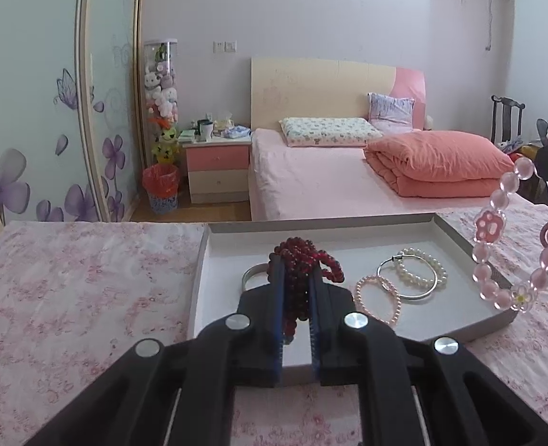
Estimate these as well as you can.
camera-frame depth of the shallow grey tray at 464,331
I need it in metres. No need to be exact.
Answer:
0.2m.
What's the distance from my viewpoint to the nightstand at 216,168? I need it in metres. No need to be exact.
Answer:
1.9m.
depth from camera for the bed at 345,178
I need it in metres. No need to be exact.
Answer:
1.4m.
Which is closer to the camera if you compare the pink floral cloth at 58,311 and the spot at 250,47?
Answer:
The pink floral cloth at 58,311.
